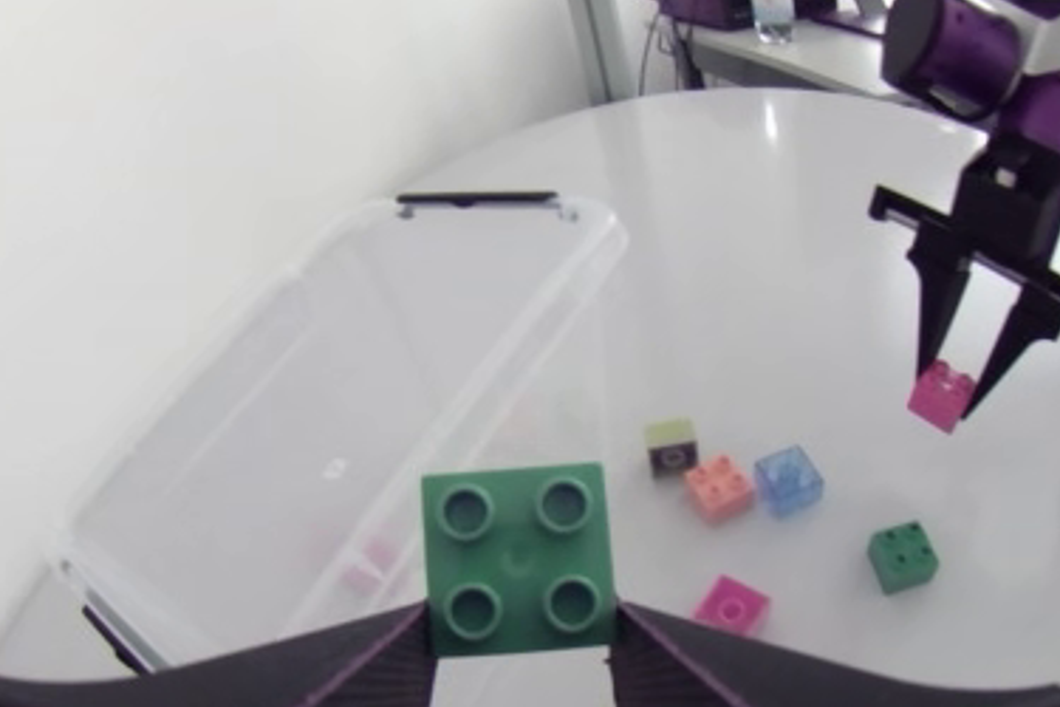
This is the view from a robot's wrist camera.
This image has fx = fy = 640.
Does the green brick fit in 4.2 centimetres of space side to side?
[1] No
[2] Yes
2
How far back from the lens is the container?
[1] 91.9 centimetres
[2] 34.5 centimetres
[3] 56.3 centimetres
[4] 21.1 centimetres
2
